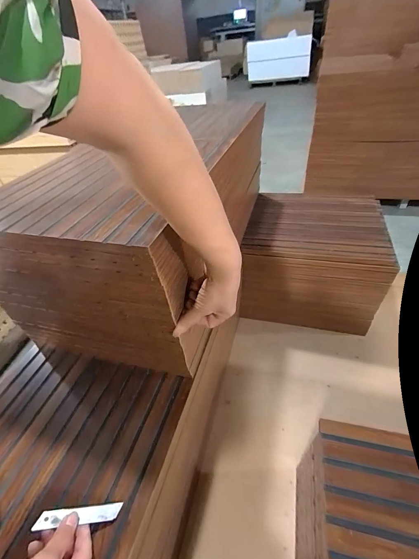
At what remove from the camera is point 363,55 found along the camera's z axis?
1.677 meters

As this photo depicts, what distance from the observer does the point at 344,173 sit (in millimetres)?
1508

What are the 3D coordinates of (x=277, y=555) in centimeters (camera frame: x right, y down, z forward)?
(12.9, 52.6, 52.4)

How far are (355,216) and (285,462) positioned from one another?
70.7 centimetres

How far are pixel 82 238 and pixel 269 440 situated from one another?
2.078 ft

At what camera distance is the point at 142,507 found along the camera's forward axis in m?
0.364

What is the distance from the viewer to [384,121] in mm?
1339

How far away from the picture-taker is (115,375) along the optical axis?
0.517 m

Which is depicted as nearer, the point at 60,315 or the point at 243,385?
the point at 60,315

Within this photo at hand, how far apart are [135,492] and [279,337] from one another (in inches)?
24.31

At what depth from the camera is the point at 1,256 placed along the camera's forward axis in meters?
0.405

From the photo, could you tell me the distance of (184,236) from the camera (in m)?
0.297

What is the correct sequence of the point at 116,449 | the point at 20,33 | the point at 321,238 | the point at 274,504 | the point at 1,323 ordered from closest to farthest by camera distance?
the point at 20,33 < the point at 116,449 < the point at 274,504 < the point at 321,238 < the point at 1,323

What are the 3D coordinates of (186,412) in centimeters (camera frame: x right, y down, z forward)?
(-4.0, 22.6, 46.8)

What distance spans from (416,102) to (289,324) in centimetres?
123.1

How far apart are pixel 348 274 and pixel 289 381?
339mm

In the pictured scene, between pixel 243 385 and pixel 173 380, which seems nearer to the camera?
pixel 173 380

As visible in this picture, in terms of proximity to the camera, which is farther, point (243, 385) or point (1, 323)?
point (1, 323)

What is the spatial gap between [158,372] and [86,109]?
1.443ft

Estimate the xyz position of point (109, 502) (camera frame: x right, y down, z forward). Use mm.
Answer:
(-135, 300, 370)

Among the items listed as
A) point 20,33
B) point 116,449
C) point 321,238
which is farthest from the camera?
point 321,238

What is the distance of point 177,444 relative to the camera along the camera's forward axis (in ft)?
1.449

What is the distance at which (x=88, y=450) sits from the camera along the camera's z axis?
1.427ft
